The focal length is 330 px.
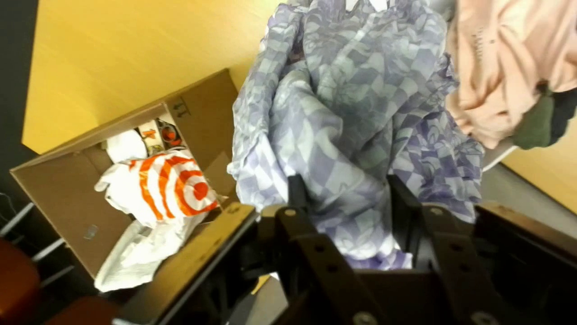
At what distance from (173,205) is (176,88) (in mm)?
293

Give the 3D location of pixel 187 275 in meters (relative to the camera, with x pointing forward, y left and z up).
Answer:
(0.091, 0.028, -0.031)

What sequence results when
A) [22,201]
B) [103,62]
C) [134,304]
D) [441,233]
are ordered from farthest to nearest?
1. [22,201]
2. [103,62]
3. [441,233]
4. [134,304]

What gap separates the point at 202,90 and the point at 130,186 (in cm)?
30.9

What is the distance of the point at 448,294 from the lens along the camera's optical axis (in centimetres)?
7.8

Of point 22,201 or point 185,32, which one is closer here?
point 185,32

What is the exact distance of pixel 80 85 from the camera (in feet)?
2.938

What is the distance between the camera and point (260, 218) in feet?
0.431

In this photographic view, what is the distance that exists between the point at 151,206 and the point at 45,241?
7.419 ft

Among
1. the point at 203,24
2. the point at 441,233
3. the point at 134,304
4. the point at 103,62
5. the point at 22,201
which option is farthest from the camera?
the point at 22,201

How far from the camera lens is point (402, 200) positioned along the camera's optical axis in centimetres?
14.2

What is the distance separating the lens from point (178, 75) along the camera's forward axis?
79.9cm

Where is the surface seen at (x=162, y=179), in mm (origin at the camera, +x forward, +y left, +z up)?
(718, 275, -34)

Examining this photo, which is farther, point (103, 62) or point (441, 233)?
point (103, 62)

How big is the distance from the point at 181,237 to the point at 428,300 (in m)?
0.731

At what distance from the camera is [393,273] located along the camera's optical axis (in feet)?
0.315

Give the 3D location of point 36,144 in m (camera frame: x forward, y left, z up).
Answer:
(1.052, 0.803, 0.063)

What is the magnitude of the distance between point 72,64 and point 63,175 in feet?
1.036

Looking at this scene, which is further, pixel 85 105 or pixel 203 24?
pixel 85 105

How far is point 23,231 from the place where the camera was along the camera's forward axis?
2.428 m

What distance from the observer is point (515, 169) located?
632 millimetres

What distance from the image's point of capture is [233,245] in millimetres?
105
